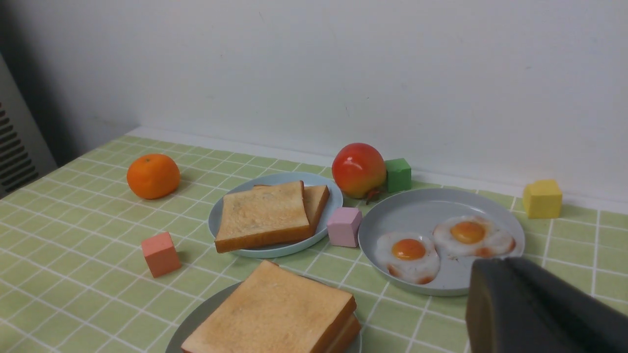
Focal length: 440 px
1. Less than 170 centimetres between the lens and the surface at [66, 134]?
yes
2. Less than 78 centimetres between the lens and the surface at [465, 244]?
yes
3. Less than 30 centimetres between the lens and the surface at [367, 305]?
no
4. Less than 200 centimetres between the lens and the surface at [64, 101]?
yes
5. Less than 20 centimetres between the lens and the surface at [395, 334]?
no
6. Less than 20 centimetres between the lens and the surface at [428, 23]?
no
